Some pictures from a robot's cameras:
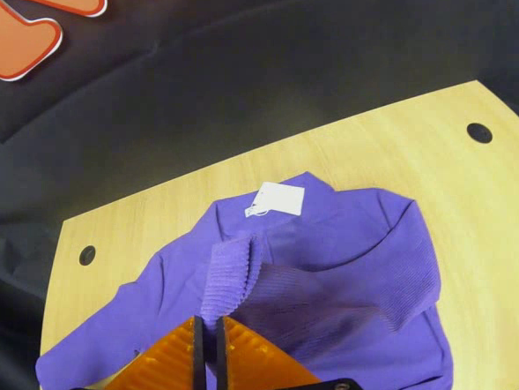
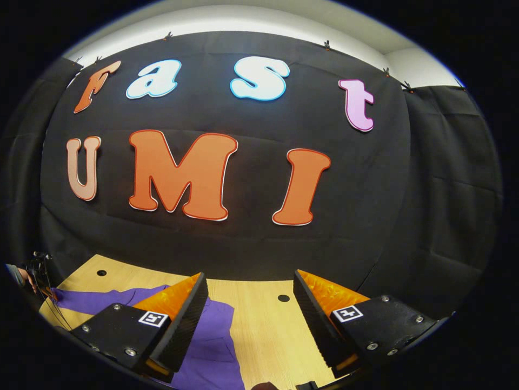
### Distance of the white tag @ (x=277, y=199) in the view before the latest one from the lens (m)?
About 0.46 meters from the camera.

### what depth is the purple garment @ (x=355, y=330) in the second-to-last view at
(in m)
Its depth is about 0.27 meters.

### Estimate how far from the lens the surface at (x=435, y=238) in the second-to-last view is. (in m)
That's 0.35 meters.

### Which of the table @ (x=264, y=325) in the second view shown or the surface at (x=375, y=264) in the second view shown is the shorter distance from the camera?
The table @ (x=264, y=325) in the second view shown is nearer the lens.

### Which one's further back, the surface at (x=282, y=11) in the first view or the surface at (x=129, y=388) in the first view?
The surface at (x=282, y=11) in the first view, it's more distant.

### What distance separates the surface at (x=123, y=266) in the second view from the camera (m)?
0.57 meters from the camera.

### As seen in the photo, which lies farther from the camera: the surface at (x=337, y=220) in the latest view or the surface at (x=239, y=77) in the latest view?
That would be the surface at (x=337, y=220) in the latest view.

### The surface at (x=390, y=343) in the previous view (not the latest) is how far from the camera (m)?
It's about 0.27 meters away.

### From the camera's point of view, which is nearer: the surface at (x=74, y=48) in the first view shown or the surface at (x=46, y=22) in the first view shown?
It looks like the surface at (x=46, y=22) in the first view shown is nearer.

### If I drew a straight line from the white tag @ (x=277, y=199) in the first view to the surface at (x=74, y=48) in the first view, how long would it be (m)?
Somewhere around 0.38 meters.

